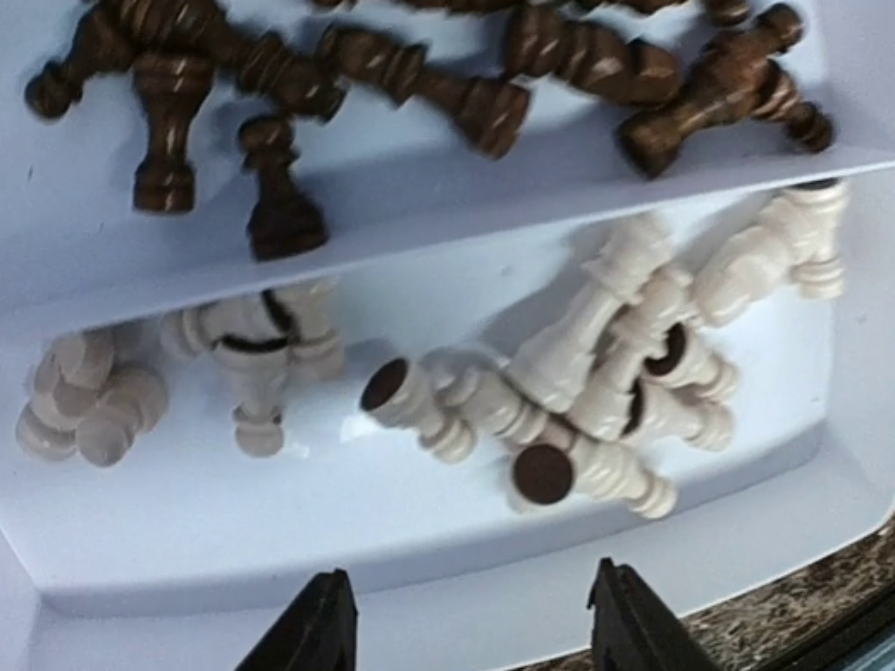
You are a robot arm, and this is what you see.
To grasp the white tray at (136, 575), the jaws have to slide left.
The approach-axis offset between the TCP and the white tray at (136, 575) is 3.0 cm.
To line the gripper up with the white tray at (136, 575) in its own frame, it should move 9.7 cm left and 4.7 cm down.
